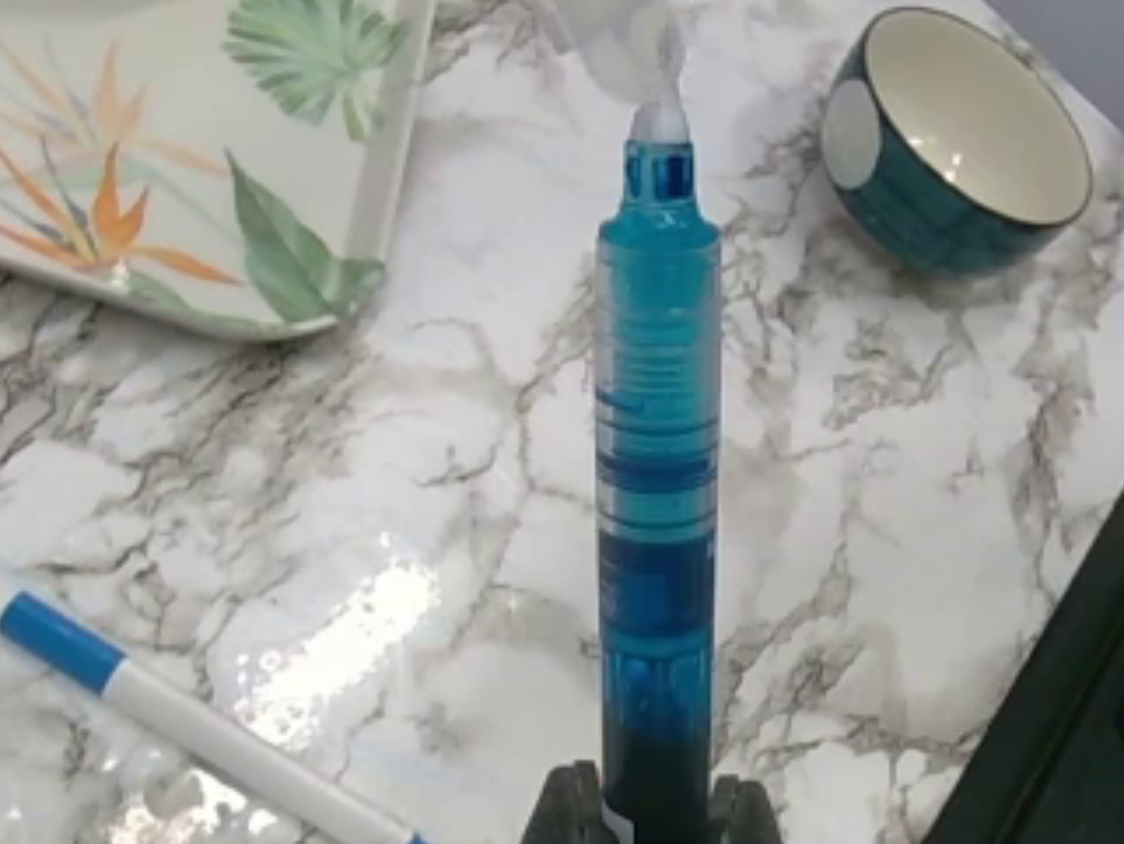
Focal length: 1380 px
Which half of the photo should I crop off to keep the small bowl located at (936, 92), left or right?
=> Left
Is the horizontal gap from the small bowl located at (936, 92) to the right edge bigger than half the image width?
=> No
